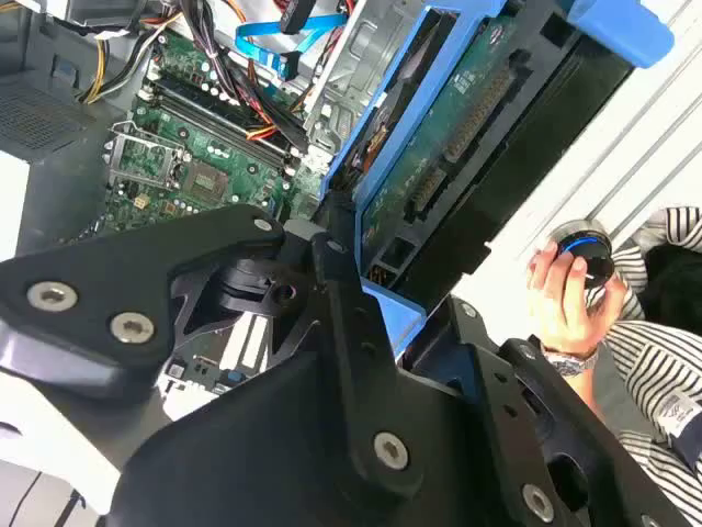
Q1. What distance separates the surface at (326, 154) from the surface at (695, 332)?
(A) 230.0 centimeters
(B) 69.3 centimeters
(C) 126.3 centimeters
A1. B

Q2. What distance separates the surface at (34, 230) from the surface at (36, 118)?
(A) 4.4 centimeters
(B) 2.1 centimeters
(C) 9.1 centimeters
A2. C

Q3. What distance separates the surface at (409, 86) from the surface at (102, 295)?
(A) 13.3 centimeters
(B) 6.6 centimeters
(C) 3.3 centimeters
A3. A

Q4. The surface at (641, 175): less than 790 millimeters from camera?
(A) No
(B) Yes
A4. B

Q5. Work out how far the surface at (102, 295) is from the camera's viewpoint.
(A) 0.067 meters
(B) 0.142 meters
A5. A

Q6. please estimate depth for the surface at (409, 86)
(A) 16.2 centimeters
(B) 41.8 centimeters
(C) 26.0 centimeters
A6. A

